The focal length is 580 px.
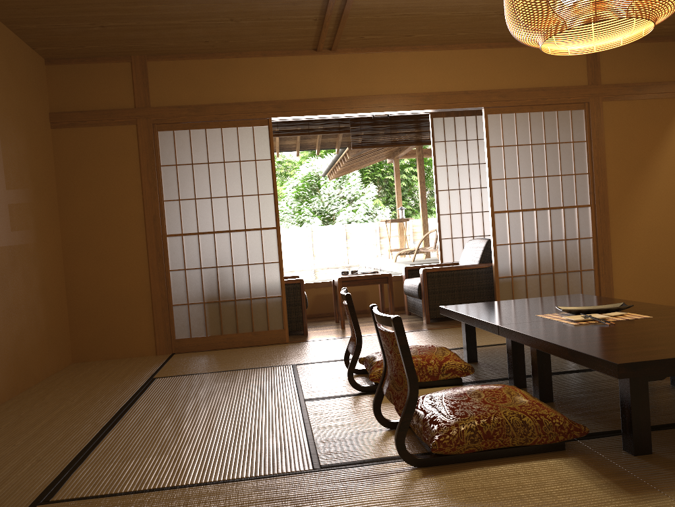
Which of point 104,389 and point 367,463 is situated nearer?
point 367,463

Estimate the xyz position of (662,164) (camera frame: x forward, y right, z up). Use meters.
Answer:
(5.43, 3.02, 0.94)

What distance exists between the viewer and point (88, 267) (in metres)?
4.85

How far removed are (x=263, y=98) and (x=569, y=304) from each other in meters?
3.01

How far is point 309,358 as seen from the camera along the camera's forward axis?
426 cm

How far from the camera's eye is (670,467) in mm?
1923

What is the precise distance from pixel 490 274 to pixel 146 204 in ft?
10.5

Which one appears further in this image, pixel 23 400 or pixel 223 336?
pixel 223 336

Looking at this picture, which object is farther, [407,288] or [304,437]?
[407,288]

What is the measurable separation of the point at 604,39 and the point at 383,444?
2347 millimetres

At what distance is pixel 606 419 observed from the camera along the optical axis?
2.44 m

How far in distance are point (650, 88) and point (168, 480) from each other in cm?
534

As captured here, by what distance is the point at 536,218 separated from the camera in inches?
210

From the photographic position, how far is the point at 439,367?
3.16 metres

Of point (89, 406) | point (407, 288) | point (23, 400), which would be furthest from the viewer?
point (407, 288)

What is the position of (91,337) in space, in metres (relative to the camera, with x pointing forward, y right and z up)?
(4.87, -2.05, -0.60)

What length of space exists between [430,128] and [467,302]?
7.73ft

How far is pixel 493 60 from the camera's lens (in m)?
5.22

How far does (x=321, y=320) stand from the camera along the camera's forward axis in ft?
21.1

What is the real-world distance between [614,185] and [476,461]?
4.13m

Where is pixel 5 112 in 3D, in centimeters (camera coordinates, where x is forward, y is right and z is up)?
(395, -224, 103)

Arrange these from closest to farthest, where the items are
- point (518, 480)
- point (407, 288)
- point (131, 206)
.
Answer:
point (518, 480)
point (131, 206)
point (407, 288)

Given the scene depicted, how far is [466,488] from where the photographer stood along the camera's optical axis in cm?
188
